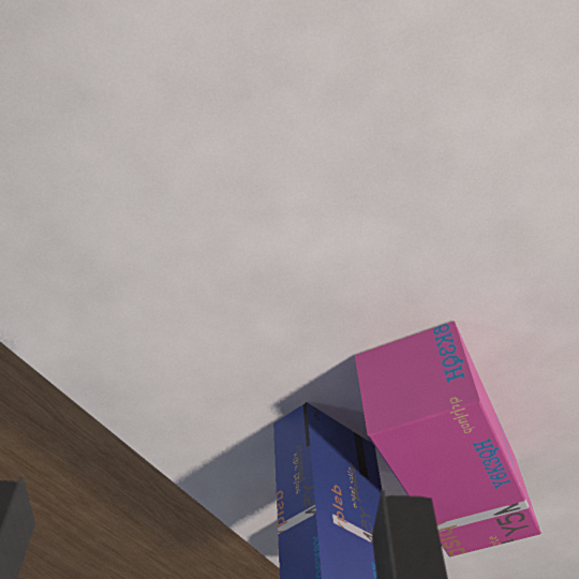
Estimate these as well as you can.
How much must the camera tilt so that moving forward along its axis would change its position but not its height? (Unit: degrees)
48 deg.

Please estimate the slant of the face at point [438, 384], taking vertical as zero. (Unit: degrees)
0 deg.

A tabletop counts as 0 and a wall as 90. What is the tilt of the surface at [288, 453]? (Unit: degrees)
90 deg.

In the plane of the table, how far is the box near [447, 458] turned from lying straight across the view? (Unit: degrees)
65 deg.

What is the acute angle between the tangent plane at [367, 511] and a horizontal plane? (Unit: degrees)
90 deg.

